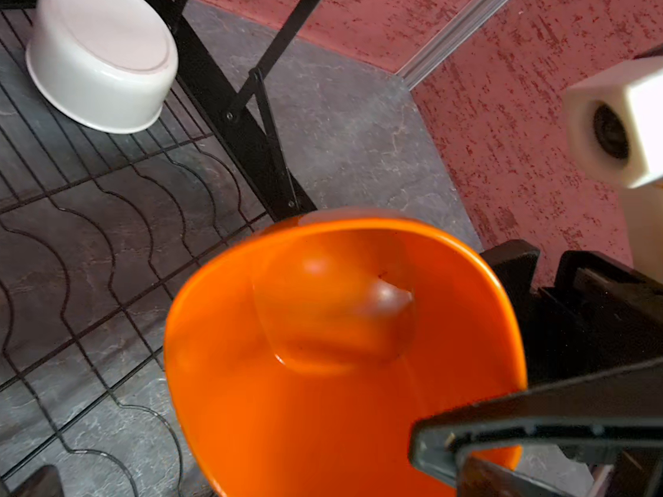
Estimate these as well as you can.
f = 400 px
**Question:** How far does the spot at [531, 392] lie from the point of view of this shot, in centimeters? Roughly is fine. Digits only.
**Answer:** 13

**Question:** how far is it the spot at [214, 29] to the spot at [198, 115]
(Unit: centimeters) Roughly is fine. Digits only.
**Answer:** 16

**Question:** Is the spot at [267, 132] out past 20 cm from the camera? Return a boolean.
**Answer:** True

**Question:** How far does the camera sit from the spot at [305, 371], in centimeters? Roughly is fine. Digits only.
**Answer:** 19

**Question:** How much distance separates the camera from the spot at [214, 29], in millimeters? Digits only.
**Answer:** 488

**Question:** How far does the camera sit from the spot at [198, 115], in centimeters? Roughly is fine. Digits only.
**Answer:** 40

